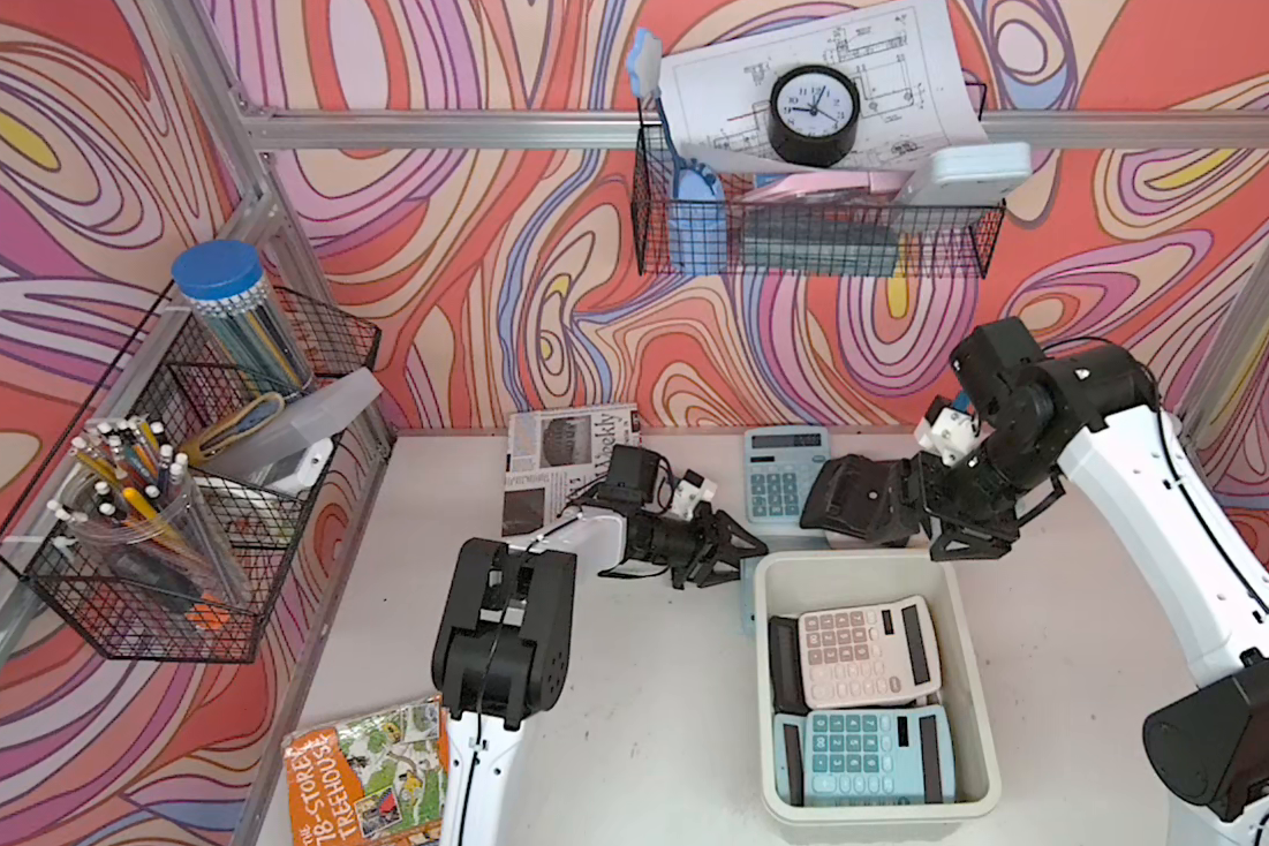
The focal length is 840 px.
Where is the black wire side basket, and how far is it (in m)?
(168, 519), 0.624 m
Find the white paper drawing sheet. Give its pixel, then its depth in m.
(881, 84), 0.846 m
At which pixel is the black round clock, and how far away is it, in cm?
(815, 110), 80.0 cm
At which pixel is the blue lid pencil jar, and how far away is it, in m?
(225, 281), 0.703 m
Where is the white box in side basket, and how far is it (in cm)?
(289, 453), 73.6 cm
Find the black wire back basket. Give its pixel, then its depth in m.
(687, 224), 0.809 m
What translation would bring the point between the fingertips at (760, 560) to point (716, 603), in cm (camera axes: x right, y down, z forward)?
-5.4, 5.2, -1.2
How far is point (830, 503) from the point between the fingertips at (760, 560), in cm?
11.7
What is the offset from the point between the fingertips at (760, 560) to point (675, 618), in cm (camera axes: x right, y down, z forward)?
-10.2, 6.8, -2.7
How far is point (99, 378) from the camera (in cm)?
68.7
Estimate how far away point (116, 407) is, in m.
0.725
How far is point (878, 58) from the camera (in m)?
0.843
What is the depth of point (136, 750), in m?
0.780
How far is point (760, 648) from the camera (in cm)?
84.4
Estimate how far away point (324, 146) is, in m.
0.931
